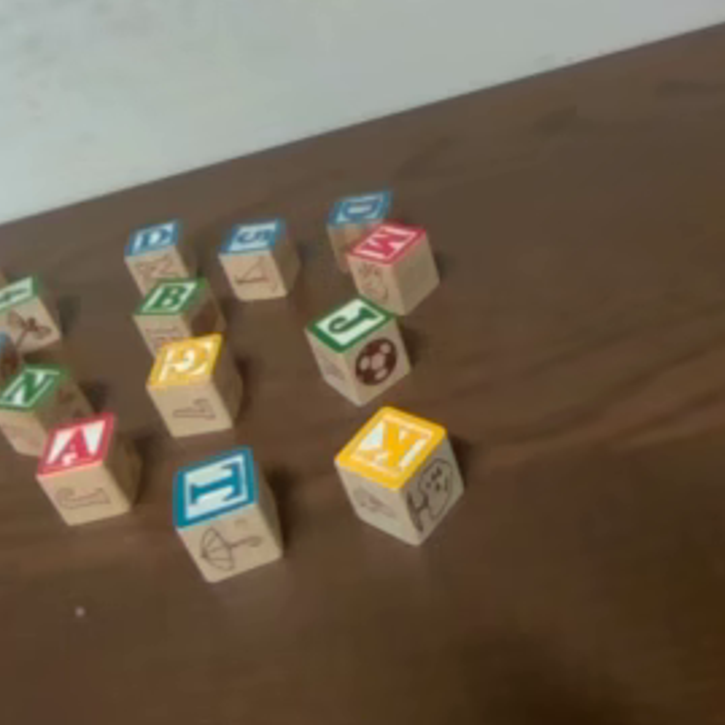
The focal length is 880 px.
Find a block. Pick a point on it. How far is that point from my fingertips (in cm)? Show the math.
Where the fingertips would meet: at (350, 573), depth ≈ 9.5 cm
Block: at (400, 473), depth ≈ 29.2 cm
Forward = object depth - fingertip depth = 29.2 - 9.5 = 19.7 cm
Right of the fingertips ≈ 1.6 cm
Down from the fingertips ≈ 3.9 cm
Straight-line distance = sqrt(forward^2 + right^2 + down^2) = sqrt(19.7^2 + 1.6^2 + 3.9^2) = 20.1 cm
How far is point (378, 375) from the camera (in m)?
0.37
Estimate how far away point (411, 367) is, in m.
0.38
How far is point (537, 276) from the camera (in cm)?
41.5
